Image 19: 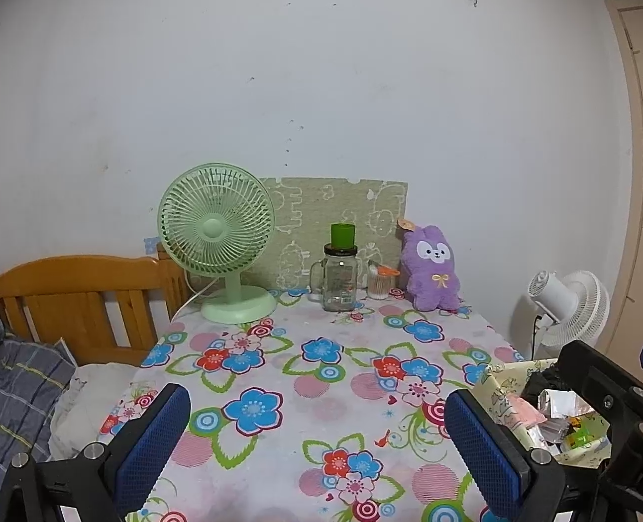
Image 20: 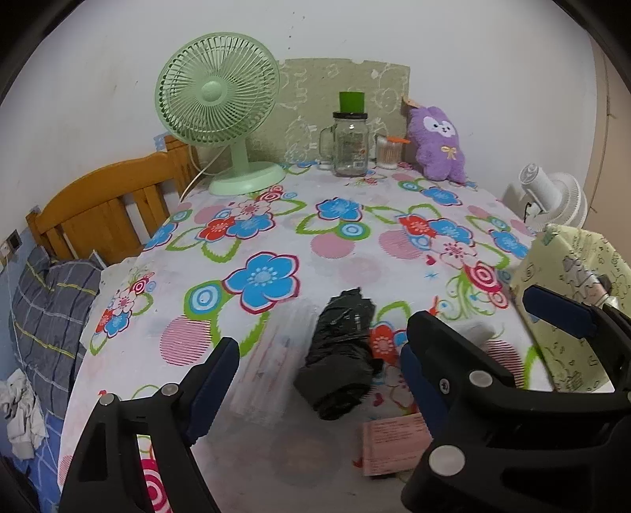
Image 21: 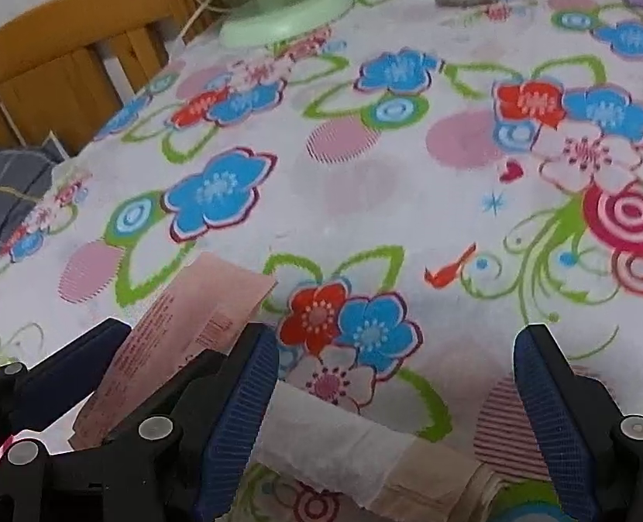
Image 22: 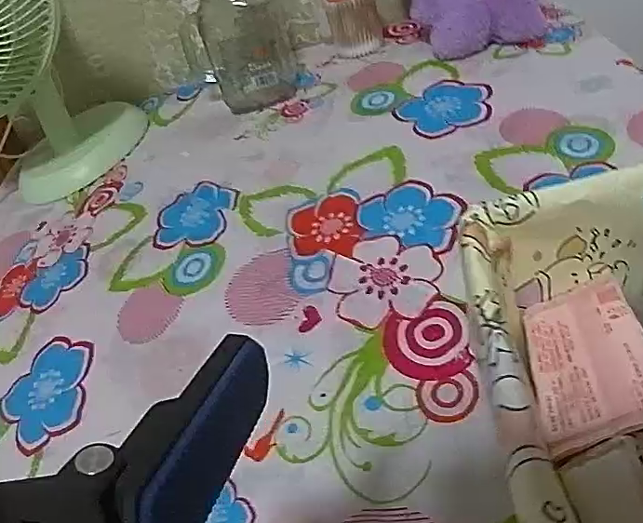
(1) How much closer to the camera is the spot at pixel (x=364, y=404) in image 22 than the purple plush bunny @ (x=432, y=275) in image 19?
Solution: 16.1 inches
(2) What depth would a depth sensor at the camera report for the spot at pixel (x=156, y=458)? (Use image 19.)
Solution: 2.8 inches
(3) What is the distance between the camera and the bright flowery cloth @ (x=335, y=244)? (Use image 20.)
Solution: 11.9 inches
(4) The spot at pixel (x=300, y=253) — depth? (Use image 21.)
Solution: 10.3 inches
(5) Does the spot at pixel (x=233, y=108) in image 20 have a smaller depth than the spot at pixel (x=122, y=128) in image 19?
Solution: Yes
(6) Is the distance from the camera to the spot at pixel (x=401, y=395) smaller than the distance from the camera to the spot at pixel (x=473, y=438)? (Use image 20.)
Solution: No
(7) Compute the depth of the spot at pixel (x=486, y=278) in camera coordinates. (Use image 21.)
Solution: 8.4 inches
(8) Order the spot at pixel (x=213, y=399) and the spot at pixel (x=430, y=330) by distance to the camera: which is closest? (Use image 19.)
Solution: The spot at pixel (x=213, y=399)
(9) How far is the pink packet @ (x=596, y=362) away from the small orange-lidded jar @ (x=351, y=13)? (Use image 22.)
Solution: 19.4 inches
